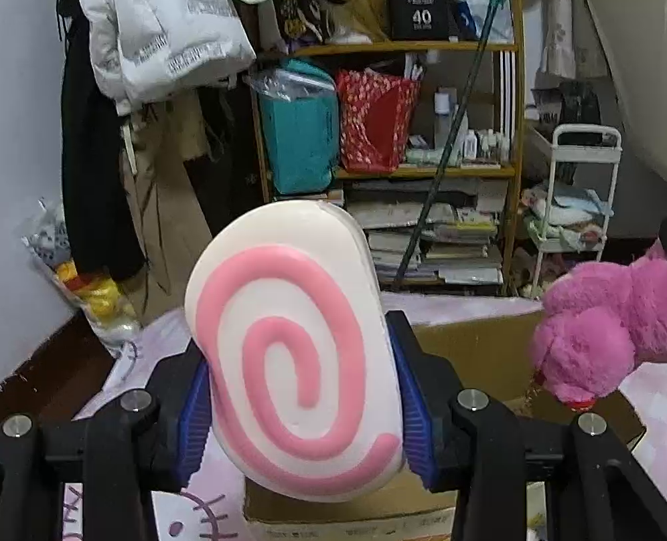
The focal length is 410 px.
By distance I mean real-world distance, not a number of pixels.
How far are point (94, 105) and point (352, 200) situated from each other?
0.708 meters

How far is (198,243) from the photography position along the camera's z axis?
3.451 feet

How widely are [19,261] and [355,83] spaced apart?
3.249ft

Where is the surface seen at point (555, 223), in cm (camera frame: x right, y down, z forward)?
(53.8, -9.8, 89.4)

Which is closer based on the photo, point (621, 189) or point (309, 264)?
point (309, 264)

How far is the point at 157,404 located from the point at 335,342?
1.59 inches

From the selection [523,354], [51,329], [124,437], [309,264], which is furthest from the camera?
[51,329]

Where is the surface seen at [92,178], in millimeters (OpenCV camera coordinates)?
(-560, -200, 826)

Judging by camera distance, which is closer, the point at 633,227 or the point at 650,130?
the point at 650,130

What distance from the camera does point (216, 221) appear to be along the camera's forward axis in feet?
3.559

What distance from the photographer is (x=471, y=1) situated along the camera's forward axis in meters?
0.798

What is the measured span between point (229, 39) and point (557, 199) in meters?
0.837

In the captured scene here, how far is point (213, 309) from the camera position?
9.4cm

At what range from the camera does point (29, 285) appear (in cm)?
90.7

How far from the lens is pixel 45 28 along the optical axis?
794mm

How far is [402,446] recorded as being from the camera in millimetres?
92

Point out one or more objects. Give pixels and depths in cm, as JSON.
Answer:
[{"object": "pink swirl", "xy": [297, 354], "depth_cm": 9.1}, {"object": "open cardboard box", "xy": [349, 527], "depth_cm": 17.8}, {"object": "pink plush", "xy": [625, 321], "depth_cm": 13.4}]

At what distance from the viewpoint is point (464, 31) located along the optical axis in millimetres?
860
